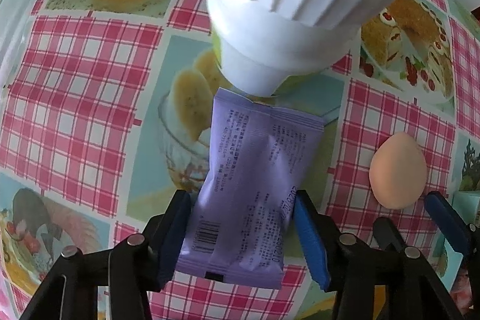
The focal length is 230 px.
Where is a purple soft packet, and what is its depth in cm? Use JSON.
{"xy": [263, 148], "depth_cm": 9.7}
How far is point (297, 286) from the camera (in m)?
0.10
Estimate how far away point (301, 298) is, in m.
0.10
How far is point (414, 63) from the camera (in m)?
0.12
